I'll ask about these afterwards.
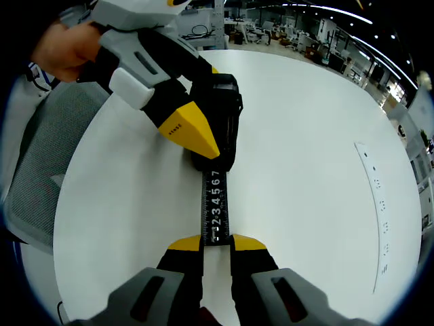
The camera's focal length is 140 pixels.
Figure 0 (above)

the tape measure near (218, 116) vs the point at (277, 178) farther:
The point at (277, 178).
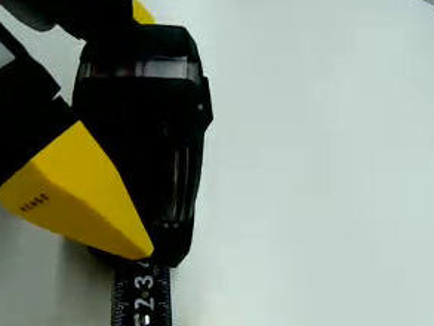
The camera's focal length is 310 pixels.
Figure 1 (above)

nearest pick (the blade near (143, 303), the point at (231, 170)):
The blade near (143, 303).
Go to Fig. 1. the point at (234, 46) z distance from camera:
0.248m.
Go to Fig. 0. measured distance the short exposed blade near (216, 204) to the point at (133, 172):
0.113m.
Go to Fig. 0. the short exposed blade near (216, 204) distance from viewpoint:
0.125m.
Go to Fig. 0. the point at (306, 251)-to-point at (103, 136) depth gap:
0.084m.
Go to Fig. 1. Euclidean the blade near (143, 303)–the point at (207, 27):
0.233m.
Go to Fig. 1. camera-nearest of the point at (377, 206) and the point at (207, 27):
The point at (377, 206).
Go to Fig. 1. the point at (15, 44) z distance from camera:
0.062m.
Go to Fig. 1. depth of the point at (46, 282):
0.120m.
